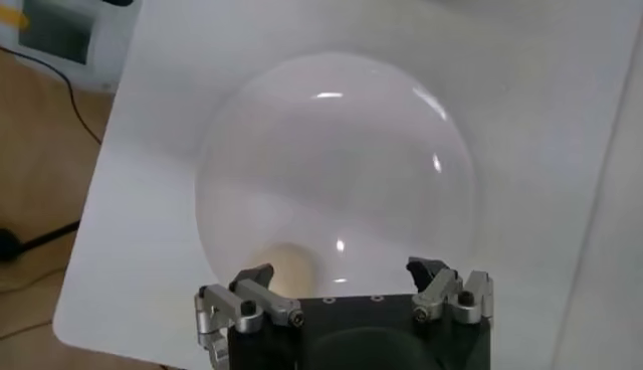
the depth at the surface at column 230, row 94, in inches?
Roughly 14.5 inches from the viewpoint.
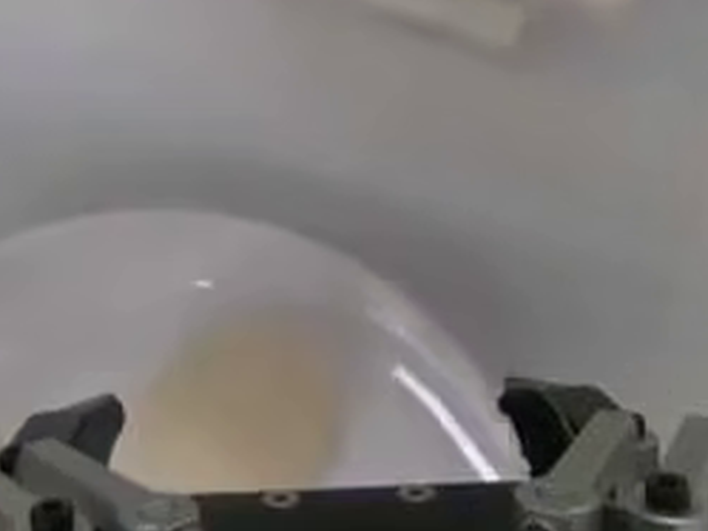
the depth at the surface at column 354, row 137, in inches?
Roughly 16.0 inches from the viewpoint.
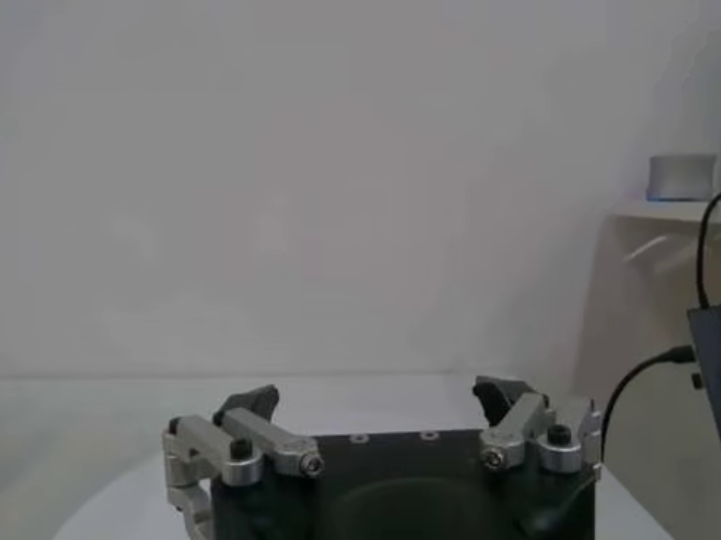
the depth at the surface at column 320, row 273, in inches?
Roughly 23.8 inches from the viewpoint.
